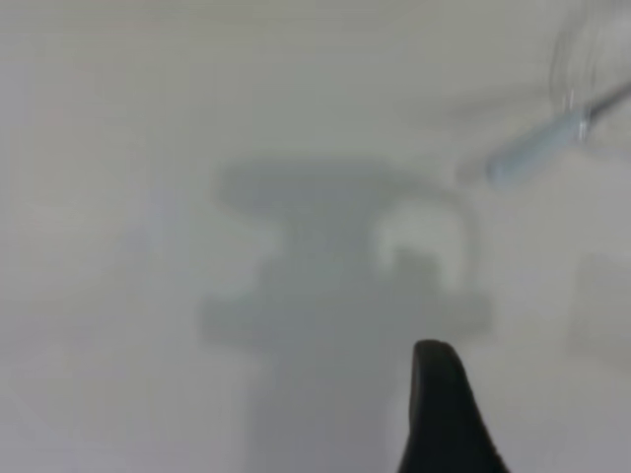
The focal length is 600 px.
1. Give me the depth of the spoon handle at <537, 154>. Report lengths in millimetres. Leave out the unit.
333
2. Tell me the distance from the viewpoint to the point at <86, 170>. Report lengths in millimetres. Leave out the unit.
342
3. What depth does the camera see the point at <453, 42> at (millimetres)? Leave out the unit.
332
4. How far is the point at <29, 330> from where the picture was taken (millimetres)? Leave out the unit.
346
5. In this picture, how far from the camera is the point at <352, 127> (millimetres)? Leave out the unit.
336
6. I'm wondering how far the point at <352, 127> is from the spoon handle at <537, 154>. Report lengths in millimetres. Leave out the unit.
102
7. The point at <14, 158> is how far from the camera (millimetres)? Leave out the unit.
343
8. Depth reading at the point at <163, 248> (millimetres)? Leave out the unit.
342
